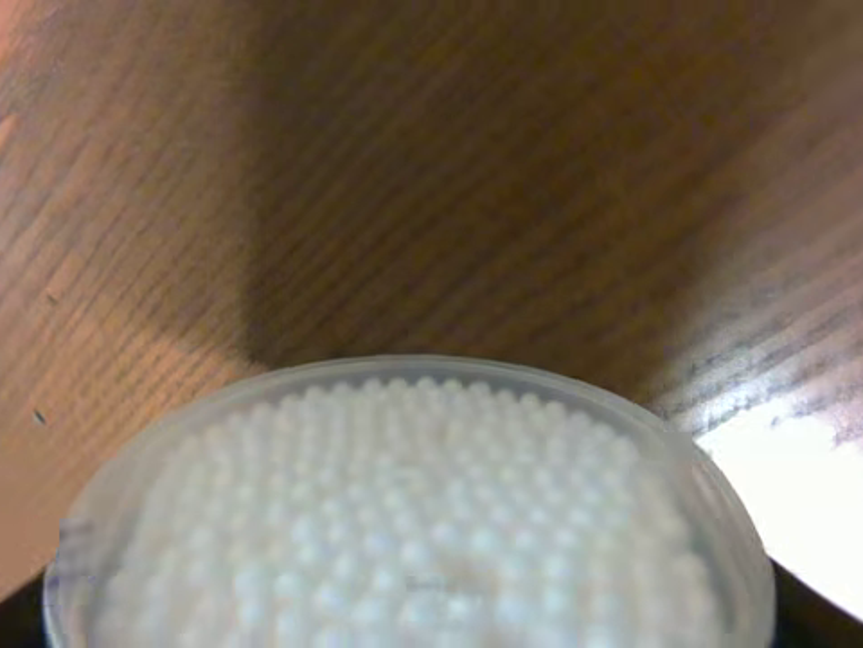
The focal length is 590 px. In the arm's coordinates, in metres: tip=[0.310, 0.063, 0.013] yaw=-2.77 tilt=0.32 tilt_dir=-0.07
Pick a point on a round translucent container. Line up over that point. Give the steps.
Round translucent container: at (518, 378)
Spot straight below the gripper: (435, 458)
Gap right in the picture ≈ 0.016 m
Gap up in the picture ≈ 0.021 m
Picture right, in the arm's axes = (cos(yaw), sin(yaw)) = (cos(-2.77), sin(-2.77)) = (-0.932, -0.363)
Picture up, in the arm's axes = (-sin(yaw), cos(yaw)) = (0.363, -0.932)
Move = gap right · picture right + gap up · picture up = 0.016 · (-0.932, -0.363) + 0.021 · (0.363, -0.932) = (-0.007, -0.025) m
Target = tip + move = (0.310, 0.063) + (-0.007, -0.025) = (0.303, 0.038) m
Distance to move = √((-0.007)² + (-0.025)²) = 0.026 m
Lined up to begin with (within 0.02 m)? 0.026 ≥ 0.02, so no
